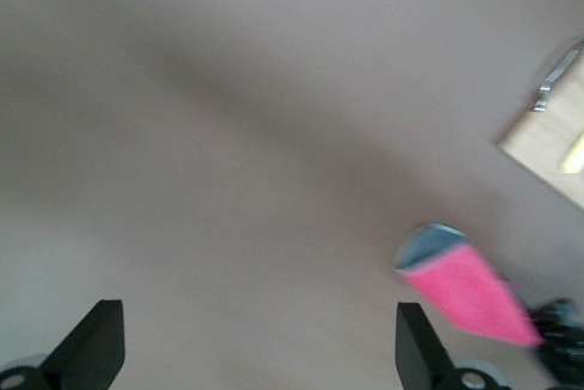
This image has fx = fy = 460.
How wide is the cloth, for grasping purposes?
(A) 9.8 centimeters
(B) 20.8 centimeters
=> A
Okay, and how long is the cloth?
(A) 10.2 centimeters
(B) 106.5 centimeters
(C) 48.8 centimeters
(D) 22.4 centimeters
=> D
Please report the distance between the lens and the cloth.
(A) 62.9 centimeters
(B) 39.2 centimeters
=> A
